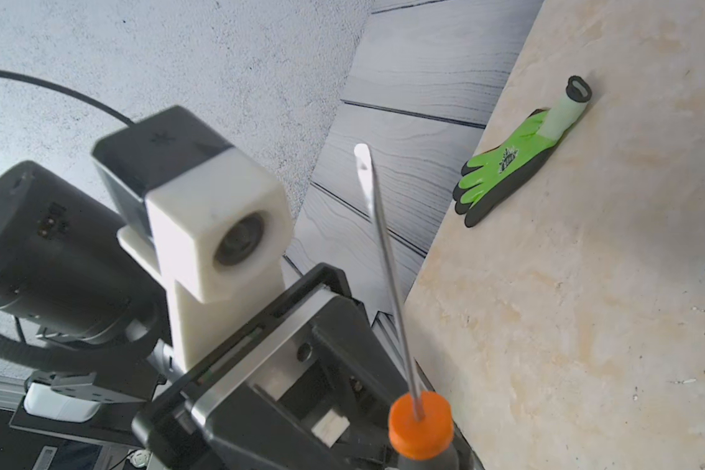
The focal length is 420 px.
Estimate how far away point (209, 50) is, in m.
0.647
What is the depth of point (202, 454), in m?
0.163
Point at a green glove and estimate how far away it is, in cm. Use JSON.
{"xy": [516, 160], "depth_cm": 53.1}
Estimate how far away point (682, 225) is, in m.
0.346
